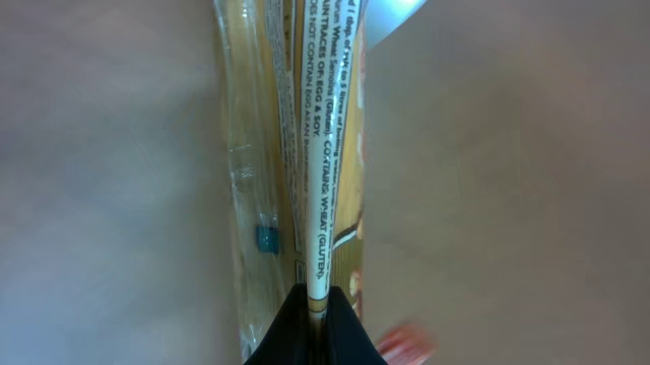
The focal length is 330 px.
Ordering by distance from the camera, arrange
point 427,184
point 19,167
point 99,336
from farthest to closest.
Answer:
point 427,184
point 99,336
point 19,167

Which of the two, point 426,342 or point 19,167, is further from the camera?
point 426,342

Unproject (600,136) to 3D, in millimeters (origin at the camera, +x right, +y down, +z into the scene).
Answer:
(291, -47, 341)

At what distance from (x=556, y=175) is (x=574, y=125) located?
2.16 inches

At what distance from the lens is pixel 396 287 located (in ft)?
0.94

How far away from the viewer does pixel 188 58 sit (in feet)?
0.73

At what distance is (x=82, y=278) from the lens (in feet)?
0.71

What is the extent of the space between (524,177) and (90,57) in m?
0.37

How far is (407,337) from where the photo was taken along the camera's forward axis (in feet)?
0.96

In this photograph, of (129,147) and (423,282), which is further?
(423,282)

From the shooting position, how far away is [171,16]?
21.6cm

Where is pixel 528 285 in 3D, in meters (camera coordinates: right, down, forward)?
(0.209, 0.105, 0.330)

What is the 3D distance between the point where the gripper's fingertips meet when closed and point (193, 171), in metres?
0.17

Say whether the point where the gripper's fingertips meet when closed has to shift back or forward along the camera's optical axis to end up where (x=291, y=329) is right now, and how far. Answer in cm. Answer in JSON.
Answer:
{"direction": "back", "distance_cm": 2.8}

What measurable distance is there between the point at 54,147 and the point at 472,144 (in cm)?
31.7

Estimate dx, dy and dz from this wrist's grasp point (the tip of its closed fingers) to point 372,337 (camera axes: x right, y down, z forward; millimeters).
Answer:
(44, 100, 188)

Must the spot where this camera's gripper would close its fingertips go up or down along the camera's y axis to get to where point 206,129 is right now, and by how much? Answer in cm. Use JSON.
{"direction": "up", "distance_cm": 7.1}

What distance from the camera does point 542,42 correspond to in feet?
1.01

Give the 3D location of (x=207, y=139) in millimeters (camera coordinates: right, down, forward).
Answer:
(-80, -29, 230)

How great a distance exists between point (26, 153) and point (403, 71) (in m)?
0.27

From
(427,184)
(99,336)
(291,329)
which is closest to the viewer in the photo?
(291,329)

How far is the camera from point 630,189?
14.20 inches

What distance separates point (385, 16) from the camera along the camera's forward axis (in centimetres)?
24.2

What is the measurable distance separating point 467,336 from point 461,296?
0.04 metres

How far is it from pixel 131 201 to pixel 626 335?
21.00 inches

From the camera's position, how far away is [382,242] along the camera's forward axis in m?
0.28

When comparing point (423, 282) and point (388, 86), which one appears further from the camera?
point (423, 282)
